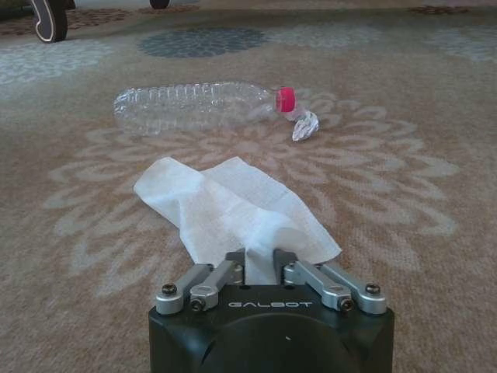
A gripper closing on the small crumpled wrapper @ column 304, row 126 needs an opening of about 26 mm.
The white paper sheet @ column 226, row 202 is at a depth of 272 mm.
